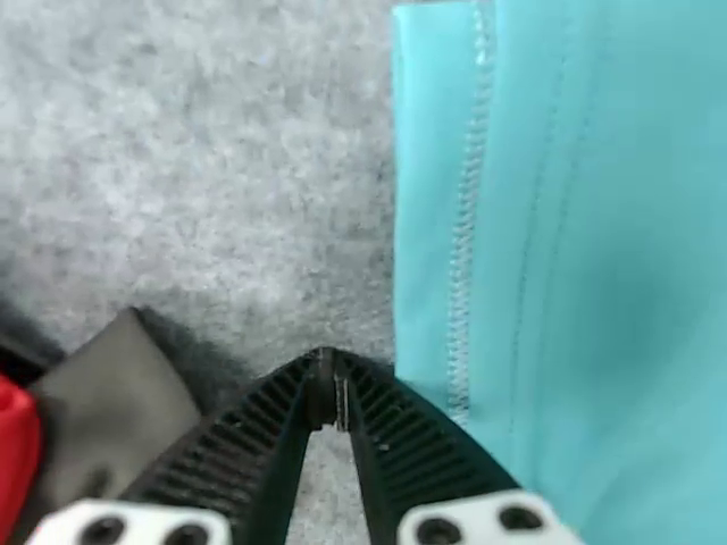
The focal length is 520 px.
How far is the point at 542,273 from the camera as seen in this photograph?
0.350 ft

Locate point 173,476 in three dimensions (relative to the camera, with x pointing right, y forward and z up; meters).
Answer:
(-0.029, 0.084, -0.034)

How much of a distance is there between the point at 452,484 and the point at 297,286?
1.99 inches

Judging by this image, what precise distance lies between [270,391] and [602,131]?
8.2 centimetres

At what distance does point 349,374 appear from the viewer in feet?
0.362

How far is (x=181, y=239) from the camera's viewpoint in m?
0.108

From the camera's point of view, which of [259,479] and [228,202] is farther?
[228,202]

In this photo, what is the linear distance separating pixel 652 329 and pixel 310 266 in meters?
0.074

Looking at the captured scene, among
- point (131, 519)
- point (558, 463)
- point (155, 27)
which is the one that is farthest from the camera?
point (558, 463)

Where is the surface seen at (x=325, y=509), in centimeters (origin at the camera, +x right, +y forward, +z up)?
(-0.7, 13.7, -6.4)

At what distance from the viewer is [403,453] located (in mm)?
89

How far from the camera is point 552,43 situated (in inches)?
3.59

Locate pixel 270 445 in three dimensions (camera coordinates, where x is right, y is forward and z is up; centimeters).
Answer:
(-1.4, 9.2, -3.2)

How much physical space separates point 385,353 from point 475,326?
0.021 metres

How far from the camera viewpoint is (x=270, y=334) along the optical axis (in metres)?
0.117

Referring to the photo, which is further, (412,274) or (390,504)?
(412,274)

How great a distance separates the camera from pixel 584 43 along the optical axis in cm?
9.1

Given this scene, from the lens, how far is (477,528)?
7.2 cm

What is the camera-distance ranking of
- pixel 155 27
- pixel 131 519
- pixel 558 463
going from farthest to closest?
pixel 558 463 > pixel 155 27 > pixel 131 519

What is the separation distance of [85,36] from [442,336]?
0.090 metres

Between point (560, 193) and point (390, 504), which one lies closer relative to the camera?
point (390, 504)

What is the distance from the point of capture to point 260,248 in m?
0.109

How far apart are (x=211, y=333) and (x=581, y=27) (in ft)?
0.310
